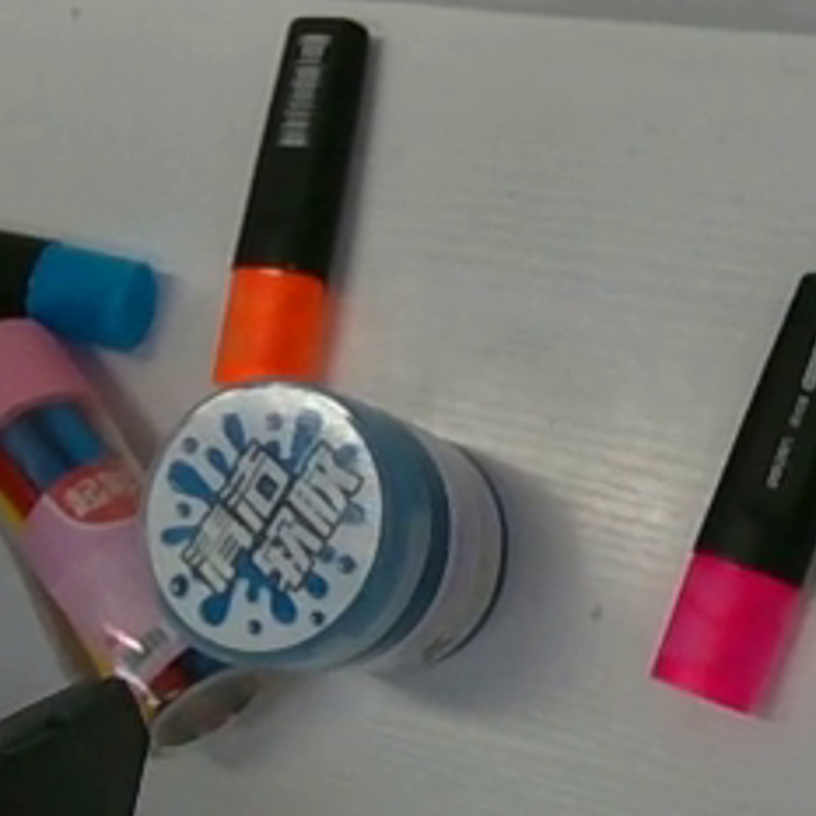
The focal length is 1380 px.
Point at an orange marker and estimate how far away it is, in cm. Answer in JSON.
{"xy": [292, 218], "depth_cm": 36.5}
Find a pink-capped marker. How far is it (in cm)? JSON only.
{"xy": [737, 611], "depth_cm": 32.1}
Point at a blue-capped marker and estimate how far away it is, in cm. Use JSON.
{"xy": [82, 295], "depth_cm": 38.1}
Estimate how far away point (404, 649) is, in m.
0.32
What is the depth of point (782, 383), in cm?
32.4
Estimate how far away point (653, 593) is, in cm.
34.1
